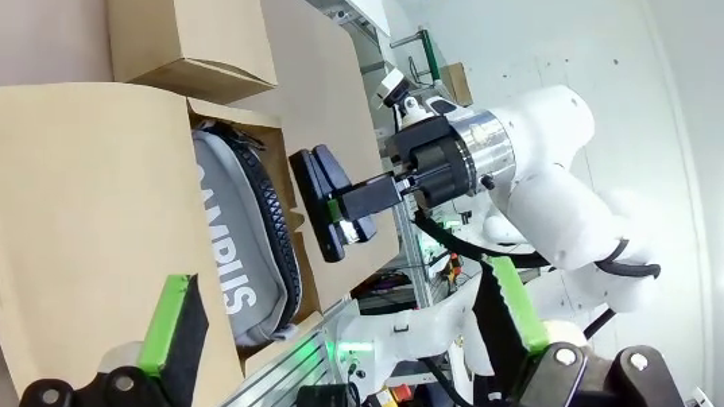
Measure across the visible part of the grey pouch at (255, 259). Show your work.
Actual size ≈ 20.7 cm
Opposite edges: (227, 125), (272, 337)
Size in the image = √((272 − 227)² + (337 − 125)²) = 217 px
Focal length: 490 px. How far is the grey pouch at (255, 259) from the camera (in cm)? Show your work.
Distance = focal length × actual size / size in the image = 490 × 20.7 / 217 = 46.7 cm
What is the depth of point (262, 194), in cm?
43.9
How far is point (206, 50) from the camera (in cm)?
43.5
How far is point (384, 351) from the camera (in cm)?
99.7
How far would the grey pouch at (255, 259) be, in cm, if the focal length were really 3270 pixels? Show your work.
Distance = focal length × actual size / size in the image = 3270 × 20.7 / 217 = 311.9 cm
